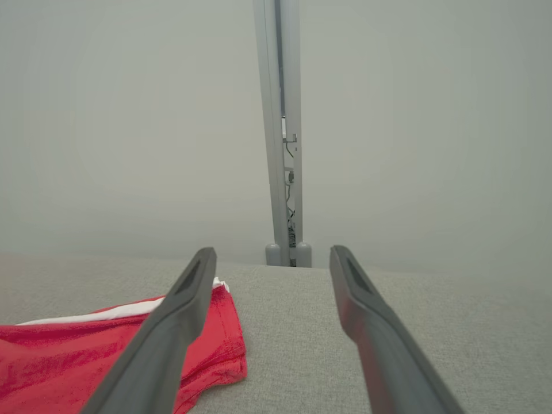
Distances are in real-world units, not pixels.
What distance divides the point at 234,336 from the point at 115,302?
0.578ft

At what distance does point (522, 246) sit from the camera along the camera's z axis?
59.2cm

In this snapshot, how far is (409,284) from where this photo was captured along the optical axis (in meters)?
0.366

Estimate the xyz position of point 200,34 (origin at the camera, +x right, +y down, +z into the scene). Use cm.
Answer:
(-14.0, -32.2, 51.8)

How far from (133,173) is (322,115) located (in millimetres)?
454

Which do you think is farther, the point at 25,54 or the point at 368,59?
the point at 25,54

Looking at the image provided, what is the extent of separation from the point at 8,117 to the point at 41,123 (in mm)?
90

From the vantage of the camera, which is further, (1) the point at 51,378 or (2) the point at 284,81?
(2) the point at 284,81

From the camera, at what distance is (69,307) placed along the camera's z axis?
1.122 ft

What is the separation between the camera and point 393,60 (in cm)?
49.2

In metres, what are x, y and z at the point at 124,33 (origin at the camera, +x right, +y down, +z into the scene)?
(-0.294, -0.339, 0.532)

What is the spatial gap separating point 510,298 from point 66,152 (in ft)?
2.902

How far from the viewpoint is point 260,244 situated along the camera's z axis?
2.330 ft

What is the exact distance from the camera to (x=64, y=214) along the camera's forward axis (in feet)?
2.443

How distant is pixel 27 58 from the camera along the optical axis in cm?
57.3

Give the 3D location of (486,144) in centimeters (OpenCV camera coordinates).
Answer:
(38.5, -11.4, 52.0)

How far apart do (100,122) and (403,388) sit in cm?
73.6

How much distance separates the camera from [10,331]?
26.2 centimetres

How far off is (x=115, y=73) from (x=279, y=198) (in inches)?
16.99

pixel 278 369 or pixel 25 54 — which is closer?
pixel 278 369

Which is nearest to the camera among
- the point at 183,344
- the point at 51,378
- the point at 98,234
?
the point at 183,344

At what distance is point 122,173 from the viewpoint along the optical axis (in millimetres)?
667

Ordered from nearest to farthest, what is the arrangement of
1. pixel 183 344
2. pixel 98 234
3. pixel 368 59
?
pixel 183 344 → pixel 368 59 → pixel 98 234
